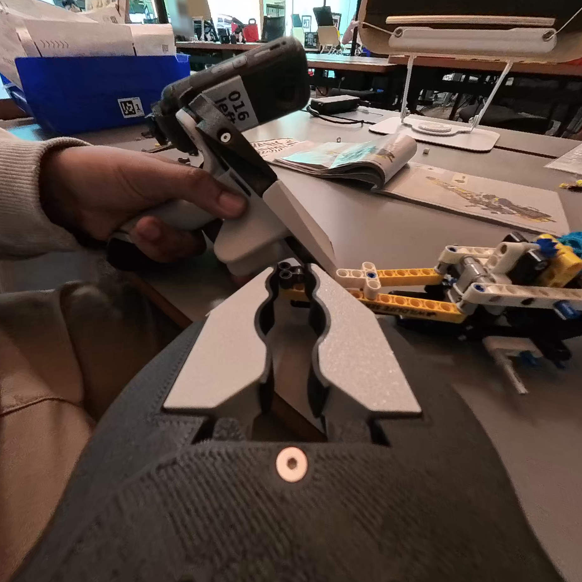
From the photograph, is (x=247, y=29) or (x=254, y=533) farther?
(x=247, y=29)

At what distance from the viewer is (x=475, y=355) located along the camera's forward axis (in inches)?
5.92

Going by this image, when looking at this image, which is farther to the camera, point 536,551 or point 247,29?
point 247,29

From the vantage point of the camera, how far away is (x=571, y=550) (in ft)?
0.30

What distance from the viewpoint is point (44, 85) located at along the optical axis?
0.40 meters

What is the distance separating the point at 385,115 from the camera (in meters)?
0.62

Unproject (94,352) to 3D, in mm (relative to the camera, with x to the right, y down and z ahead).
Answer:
(-165, 52, 215)

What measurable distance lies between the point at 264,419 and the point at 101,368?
159 millimetres

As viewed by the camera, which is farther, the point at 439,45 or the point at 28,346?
the point at 439,45

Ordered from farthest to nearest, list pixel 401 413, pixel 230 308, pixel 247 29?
pixel 247 29 > pixel 230 308 > pixel 401 413

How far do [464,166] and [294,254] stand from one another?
1.199ft

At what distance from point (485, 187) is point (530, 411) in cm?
30.0

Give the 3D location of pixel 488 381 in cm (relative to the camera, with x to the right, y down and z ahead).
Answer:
(10.9, 5.0, 13.9)

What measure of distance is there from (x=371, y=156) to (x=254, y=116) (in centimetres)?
16.6

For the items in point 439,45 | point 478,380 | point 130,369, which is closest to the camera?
point 478,380

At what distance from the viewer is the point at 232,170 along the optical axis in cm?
15.1

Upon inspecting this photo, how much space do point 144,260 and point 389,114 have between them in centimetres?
70.5

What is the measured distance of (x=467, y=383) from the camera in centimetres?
13.8

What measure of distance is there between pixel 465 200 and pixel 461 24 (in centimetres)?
29.6

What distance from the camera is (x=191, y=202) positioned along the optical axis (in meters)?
0.15

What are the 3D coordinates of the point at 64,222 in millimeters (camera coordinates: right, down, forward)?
(-153, -46, 173)

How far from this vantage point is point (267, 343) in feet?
0.51

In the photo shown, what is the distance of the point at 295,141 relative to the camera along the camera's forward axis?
45.0 centimetres
